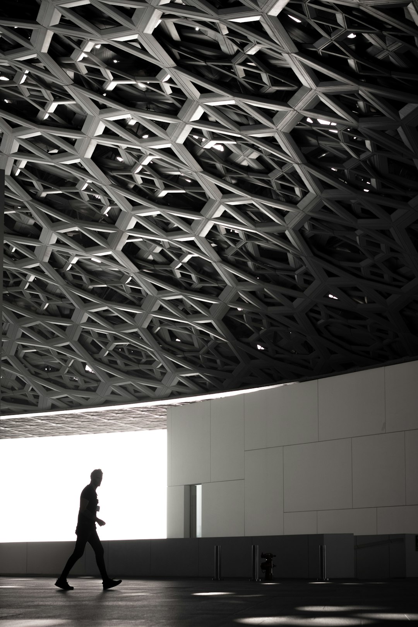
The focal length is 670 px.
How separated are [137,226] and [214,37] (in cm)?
1071

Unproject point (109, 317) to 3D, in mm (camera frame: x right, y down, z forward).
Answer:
(-5037, 187, 34188)

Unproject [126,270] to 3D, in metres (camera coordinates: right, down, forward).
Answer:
(-3.54, -1.84, 28.97)

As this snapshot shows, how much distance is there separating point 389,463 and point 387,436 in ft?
2.81

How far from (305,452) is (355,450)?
7.32ft

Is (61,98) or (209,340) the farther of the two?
(209,340)

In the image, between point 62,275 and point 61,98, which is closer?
point 61,98

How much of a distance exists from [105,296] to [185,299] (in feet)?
15.4

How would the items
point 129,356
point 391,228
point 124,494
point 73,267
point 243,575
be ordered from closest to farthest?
point 243,575, point 391,228, point 73,267, point 129,356, point 124,494

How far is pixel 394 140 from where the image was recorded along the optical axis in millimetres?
18516

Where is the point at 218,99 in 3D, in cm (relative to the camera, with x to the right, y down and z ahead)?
(28, -597, 1880)

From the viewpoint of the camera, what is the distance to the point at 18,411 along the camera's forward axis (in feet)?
136

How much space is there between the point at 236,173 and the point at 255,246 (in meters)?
4.36

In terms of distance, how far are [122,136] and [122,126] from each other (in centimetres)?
29

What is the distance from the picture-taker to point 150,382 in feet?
118

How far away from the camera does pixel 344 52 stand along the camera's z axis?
53.1ft

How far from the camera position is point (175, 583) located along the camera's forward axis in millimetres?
14406

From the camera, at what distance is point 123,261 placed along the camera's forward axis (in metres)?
28.3

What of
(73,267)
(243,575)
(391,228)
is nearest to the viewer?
(243,575)

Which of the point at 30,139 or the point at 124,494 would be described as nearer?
the point at 30,139

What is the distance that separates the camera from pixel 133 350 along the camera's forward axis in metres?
36.1

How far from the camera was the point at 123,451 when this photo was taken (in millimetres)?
48031

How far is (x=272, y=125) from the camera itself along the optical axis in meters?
19.3
